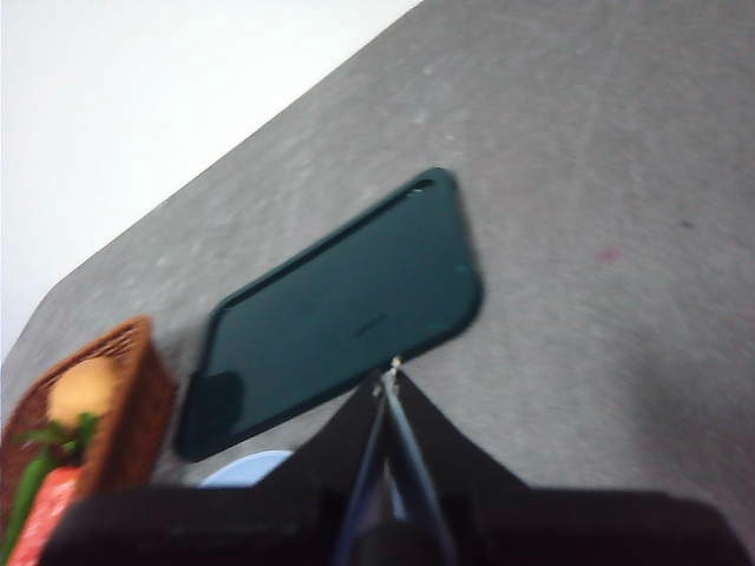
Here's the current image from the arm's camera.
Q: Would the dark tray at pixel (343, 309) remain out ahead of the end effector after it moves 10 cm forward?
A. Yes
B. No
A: A
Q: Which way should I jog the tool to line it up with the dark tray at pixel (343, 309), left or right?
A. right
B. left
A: B
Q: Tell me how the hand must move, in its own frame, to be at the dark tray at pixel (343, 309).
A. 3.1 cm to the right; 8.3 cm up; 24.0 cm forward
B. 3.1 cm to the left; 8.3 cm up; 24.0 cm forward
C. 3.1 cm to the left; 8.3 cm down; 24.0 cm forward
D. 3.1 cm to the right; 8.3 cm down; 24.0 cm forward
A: C
